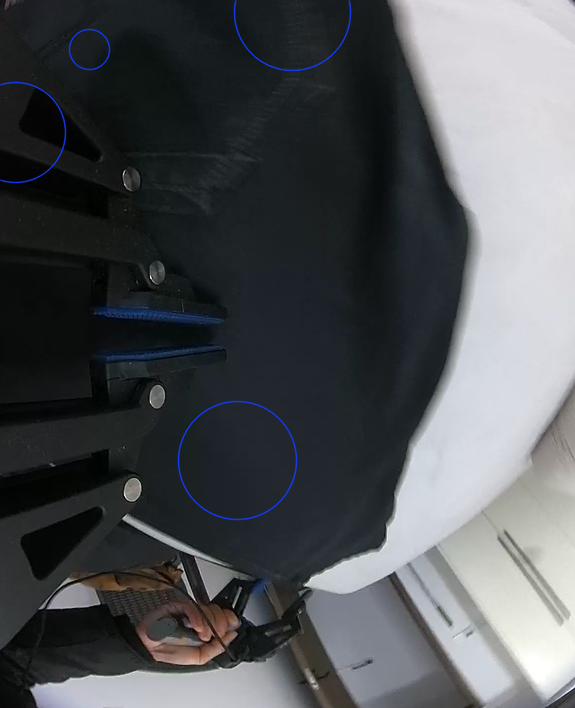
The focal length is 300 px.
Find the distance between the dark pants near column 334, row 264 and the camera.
About 5.0 inches.
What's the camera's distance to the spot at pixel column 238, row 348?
About 5.2 inches.
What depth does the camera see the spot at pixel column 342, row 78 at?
About 3.5 inches.
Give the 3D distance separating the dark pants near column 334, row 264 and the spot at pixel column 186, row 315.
About 2.7 inches.
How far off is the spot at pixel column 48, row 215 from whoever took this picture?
About 1.5 inches.
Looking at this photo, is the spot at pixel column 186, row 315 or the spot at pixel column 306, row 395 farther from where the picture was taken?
The spot at pixel column 306, row 395.
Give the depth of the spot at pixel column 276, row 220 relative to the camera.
About 4.4 inches.
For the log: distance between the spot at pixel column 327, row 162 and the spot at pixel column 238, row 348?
About 3.5 inches.
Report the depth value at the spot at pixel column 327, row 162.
About 4.2 inches.
